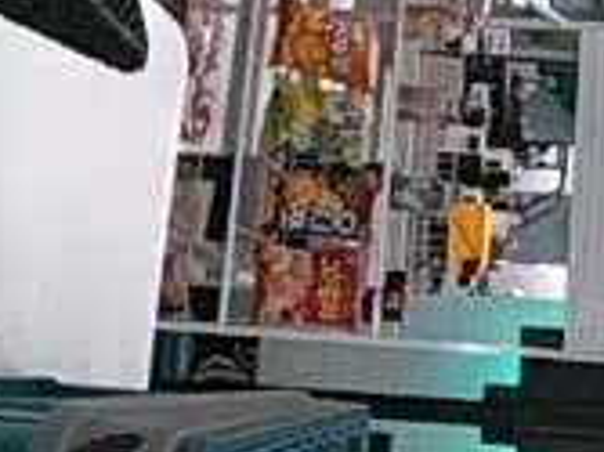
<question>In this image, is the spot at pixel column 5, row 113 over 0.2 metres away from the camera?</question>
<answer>yep</answer>
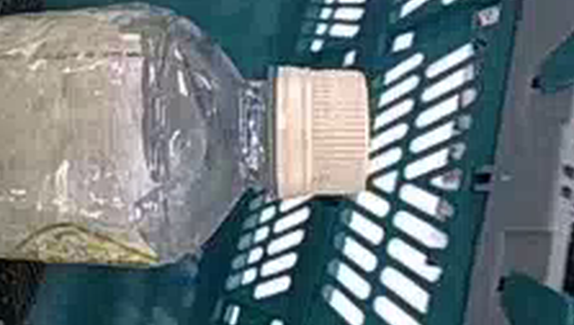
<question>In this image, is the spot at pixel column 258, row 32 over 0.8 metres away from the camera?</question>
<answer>nope</answer>
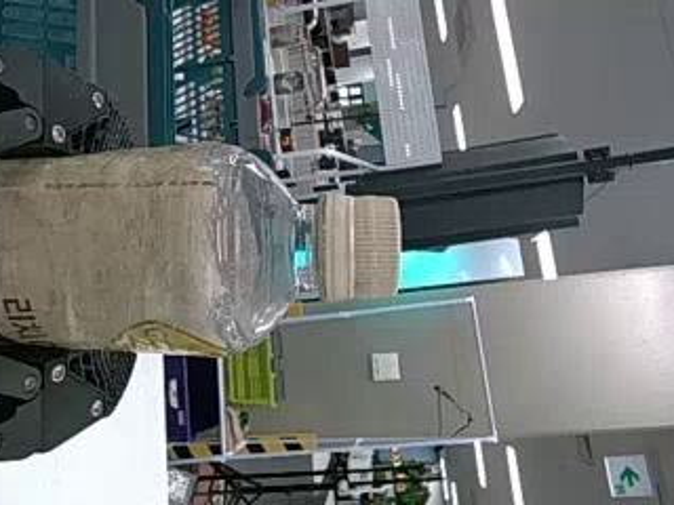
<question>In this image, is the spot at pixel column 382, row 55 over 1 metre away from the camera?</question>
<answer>yep</answer>
